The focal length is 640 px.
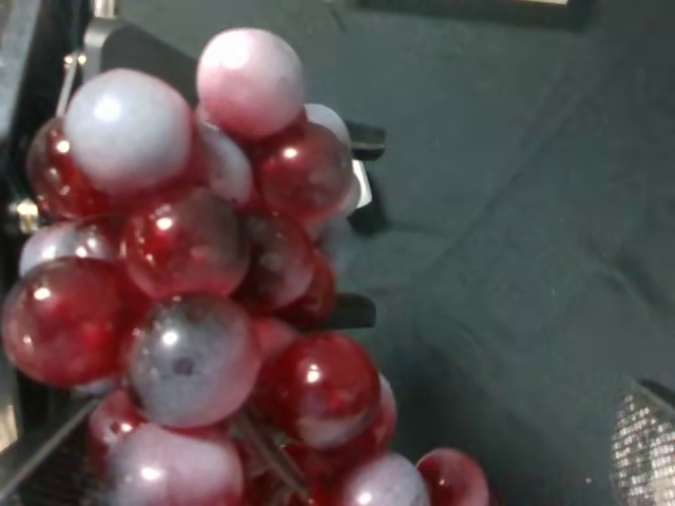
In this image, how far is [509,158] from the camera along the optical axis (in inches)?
17.12

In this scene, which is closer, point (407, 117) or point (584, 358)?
point (584, 358)

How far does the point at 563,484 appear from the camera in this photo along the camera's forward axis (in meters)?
0.398

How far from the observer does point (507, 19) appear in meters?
0.450

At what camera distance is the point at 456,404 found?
41.6 cm

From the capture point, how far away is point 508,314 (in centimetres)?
41.9

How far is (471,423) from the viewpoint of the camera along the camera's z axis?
0.412m

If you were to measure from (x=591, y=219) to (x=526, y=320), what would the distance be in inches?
3.08

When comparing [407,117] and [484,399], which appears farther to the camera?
[407,117]

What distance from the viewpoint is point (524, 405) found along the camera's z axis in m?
0.409

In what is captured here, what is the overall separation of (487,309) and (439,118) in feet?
0.445

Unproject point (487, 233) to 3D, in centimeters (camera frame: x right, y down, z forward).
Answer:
(9.9, -1.4, 42.9)

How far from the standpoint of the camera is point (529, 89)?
0.440m

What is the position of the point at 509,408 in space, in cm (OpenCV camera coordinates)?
(10.8, 9.8, 41.0)

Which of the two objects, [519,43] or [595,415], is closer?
[595,415]

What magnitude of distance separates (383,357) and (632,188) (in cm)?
19.5

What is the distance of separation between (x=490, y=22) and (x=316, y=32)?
12.2cm

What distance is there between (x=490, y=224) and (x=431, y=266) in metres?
0.048

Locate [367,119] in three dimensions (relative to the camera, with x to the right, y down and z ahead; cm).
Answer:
(2.0, -9.5, 45.3)

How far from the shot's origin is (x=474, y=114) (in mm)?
443

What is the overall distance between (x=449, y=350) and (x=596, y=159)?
0.519ft
